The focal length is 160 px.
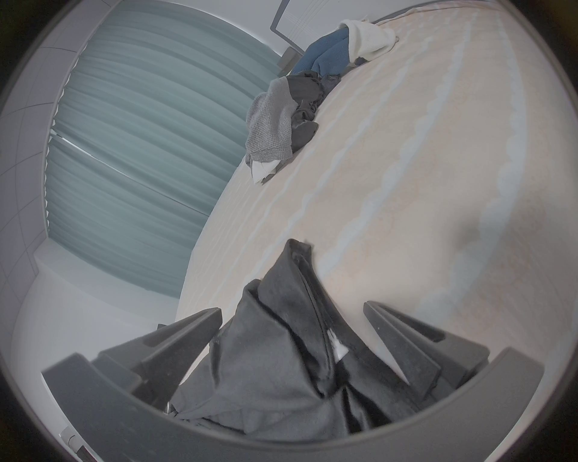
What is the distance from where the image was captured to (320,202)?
0.520ft

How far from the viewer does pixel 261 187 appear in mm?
343

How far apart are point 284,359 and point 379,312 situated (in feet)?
0.247

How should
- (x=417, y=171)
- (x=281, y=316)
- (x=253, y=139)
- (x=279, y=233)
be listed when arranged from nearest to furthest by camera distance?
(x=417, y=171)
(x=281, y=316)
(x=279, y=233)
(x=253, y=139)

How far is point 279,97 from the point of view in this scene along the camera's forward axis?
9.46 inches

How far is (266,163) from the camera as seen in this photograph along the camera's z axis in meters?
0.283

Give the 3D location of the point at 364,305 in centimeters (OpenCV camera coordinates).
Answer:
(4.6, 4.4, 8.3)

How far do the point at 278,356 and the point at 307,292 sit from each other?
0.056 meters

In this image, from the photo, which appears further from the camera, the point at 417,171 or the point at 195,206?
the point at 195,206

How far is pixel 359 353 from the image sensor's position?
72 mm

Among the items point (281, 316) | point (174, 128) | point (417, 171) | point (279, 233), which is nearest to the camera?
point (417, 171)

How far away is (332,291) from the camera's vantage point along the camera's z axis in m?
0.107

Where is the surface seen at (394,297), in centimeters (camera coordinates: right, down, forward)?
(5.9, 3.7, 7.3)

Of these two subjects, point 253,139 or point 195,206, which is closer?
point 253,139

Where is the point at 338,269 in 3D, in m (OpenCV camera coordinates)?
(0.037, 0.029, 0.112)

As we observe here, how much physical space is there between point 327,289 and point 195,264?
88.5 cm

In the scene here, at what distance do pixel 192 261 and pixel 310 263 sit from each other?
42.30 inches

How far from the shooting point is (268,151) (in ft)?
0.829

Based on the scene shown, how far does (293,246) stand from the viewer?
5.46 inches

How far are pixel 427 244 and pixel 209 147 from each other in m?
1.606

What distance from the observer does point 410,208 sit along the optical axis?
0.084 metres

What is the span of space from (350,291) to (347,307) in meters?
0.011

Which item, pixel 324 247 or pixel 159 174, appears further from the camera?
pixel 159 174
